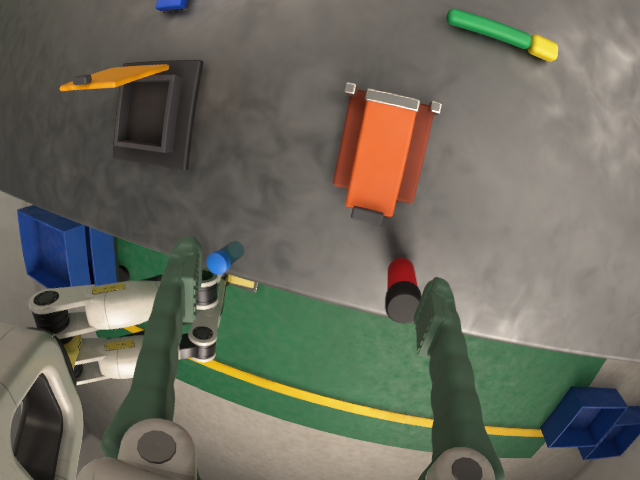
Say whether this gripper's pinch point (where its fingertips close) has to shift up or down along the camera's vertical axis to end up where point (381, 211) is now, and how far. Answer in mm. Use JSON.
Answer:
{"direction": "up", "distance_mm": 56}

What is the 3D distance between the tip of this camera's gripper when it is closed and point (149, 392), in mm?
114

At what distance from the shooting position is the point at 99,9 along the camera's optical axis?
1.211ft

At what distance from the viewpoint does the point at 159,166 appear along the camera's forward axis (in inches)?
17.00

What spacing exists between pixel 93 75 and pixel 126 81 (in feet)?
0.333

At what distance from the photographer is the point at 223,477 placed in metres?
2.120

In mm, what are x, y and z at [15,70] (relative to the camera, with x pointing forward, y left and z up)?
(446, 770, 429)

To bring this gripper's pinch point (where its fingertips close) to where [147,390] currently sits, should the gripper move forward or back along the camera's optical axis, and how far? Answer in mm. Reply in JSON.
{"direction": "back", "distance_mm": 104}

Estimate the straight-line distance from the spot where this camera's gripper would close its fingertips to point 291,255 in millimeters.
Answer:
256

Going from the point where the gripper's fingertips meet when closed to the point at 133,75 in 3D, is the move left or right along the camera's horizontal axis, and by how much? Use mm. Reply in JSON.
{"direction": "left", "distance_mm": 206}

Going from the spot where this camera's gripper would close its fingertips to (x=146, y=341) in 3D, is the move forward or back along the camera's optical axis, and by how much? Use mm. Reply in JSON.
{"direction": "back", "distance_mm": 85}

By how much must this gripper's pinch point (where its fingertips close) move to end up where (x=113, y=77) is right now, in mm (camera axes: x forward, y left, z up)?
(99, 232, 210)

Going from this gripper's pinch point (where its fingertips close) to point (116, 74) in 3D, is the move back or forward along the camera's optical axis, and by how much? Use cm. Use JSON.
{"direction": "forward", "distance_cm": 11.4}

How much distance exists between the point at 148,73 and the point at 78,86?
90 mm

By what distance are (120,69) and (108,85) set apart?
0.097m

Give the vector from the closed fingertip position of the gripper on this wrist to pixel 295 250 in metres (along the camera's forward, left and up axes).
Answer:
(0.251, 0.029, 0.010)

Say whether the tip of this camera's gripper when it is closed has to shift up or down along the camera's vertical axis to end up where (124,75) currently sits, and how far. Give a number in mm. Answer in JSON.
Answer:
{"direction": "up", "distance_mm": 212}

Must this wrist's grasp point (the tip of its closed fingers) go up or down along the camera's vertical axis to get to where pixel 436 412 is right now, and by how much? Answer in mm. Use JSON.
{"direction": "down", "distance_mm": 42}

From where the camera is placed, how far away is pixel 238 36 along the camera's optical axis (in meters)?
0.352

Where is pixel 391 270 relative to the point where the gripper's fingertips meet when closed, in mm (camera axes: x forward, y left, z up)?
(202, -91, -13)
